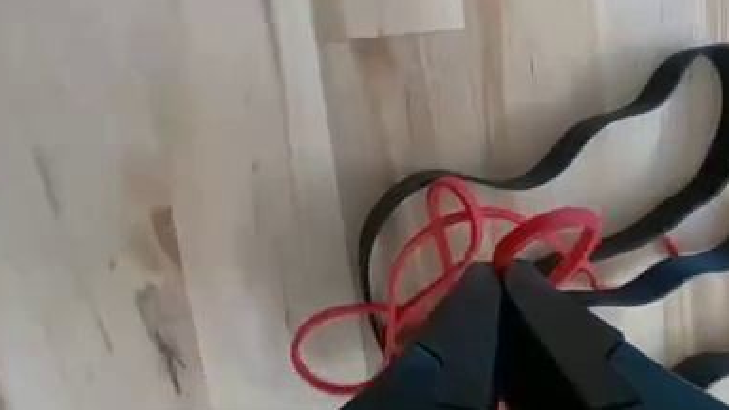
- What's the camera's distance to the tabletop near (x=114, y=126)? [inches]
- approximately 6.5 in
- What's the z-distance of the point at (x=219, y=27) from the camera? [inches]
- approximately 6.5 in
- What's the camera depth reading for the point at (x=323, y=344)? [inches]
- approximately 7.2 in
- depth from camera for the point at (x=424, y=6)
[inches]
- approximately 6.8 in
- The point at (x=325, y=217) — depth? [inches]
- approximately 7.0 in
